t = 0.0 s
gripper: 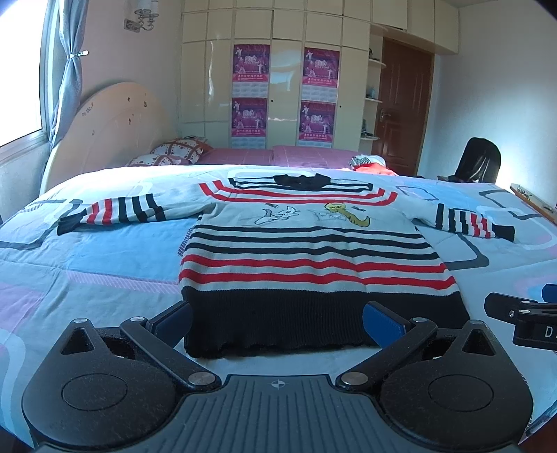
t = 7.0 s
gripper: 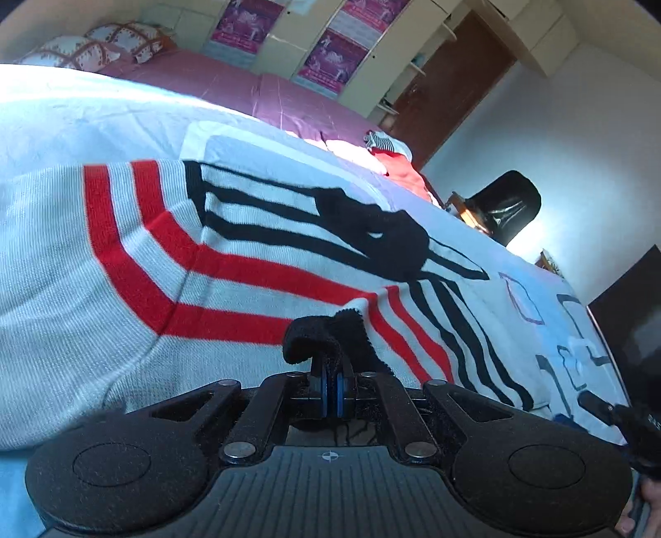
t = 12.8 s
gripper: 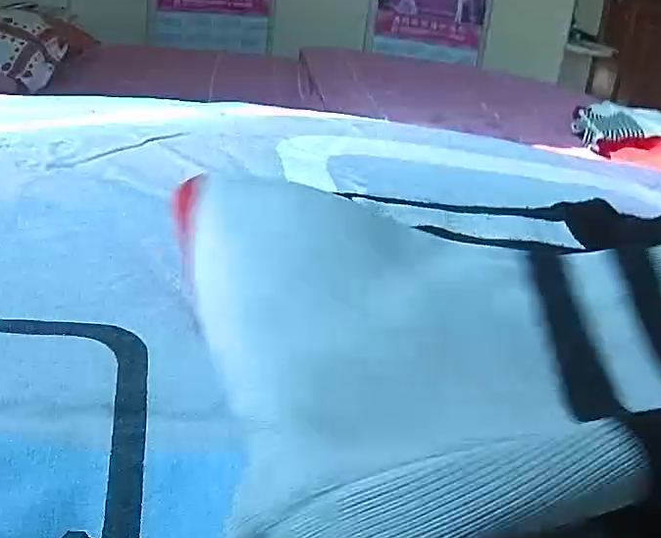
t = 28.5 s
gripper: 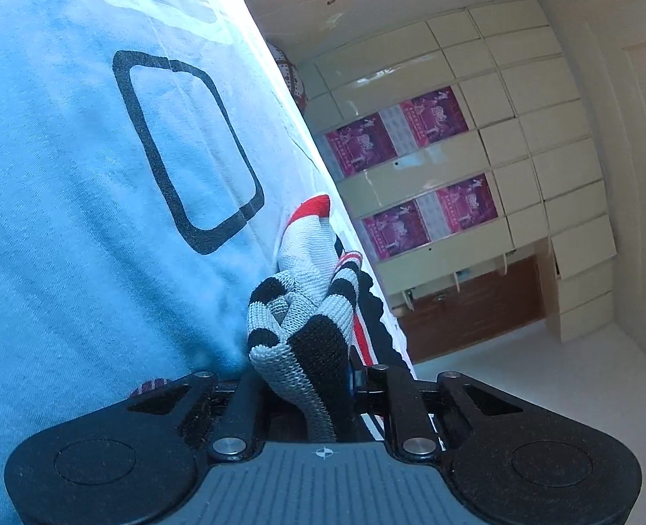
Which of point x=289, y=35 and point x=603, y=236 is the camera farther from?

Point x=603, y=236.

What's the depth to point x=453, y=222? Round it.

2.6 m.

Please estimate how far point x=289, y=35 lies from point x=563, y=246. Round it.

2.9 m.

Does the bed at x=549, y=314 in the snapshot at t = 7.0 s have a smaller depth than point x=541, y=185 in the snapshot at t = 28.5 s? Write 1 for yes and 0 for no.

1

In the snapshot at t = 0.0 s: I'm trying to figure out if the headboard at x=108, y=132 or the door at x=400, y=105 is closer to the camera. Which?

The headboard.

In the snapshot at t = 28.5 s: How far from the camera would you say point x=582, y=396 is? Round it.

2.2 m.

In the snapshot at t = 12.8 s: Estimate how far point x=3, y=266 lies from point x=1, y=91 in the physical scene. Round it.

1.3 m.

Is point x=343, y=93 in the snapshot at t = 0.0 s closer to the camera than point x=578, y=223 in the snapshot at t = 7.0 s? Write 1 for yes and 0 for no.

0

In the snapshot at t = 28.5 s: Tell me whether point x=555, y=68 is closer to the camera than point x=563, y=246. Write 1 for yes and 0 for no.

1

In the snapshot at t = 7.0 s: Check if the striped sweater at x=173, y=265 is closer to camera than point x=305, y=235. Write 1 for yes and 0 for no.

1

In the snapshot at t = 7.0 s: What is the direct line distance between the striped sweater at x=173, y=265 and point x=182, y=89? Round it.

1.2 m.

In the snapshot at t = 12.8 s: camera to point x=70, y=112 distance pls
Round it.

0.4 m.

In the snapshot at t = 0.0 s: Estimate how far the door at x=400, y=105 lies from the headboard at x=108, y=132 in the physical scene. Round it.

3.6 m.

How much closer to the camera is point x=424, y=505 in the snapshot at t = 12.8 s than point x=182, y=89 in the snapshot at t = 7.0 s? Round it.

0.8 m.

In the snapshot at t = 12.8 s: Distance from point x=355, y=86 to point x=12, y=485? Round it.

1.6 m.

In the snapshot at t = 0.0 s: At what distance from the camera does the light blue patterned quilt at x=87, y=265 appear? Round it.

0.3 m.

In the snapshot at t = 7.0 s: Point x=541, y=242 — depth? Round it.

2.3 m.

